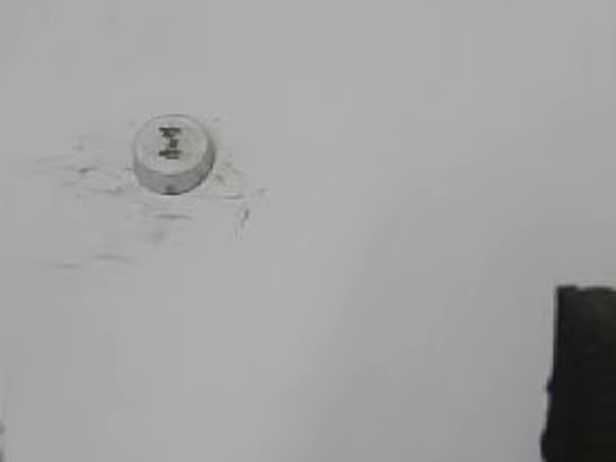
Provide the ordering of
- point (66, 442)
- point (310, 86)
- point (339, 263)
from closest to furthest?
1. point (66, 442)
2. point (339, 263)
3. point (310, 86)

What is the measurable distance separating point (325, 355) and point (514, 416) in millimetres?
64

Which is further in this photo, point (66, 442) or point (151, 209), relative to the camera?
point (151, 209)

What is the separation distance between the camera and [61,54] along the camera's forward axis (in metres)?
0.436

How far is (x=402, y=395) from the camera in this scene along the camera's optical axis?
14.35 inches

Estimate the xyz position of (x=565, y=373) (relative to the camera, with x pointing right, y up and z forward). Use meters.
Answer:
(0.027, -0.015, 0.116)

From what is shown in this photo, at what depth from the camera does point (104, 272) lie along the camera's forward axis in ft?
1.264

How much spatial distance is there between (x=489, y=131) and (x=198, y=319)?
0.136 metres

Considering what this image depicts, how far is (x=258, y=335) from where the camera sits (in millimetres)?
374

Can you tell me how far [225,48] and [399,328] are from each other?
0.459 feet

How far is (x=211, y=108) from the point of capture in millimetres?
425

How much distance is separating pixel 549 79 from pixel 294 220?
0.402ft

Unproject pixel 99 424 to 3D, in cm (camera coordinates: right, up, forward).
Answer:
(-6.6, -6.1, 35.6)

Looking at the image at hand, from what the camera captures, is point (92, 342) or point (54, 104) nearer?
point (92, 342)

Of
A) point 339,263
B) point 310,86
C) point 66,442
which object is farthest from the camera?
point 310,86

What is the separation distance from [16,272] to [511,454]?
177 mm

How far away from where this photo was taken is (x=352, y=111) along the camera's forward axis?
1.399ft

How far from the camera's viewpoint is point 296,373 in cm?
36.8

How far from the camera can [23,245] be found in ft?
1.277

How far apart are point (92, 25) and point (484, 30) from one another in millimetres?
161

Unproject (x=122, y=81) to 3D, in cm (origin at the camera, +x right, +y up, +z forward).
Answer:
(-7.3, 5.9, 43.0)

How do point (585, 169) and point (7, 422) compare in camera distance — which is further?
point (585, 169)

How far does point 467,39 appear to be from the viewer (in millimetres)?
448
